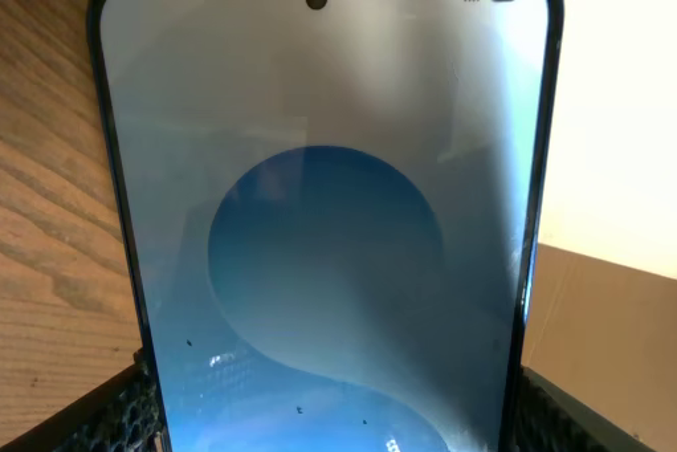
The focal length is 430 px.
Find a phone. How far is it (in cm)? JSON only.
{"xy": [326, 126], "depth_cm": 7.0}
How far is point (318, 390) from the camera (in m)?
0.084
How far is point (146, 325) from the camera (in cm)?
8.2
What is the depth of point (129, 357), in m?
0.232
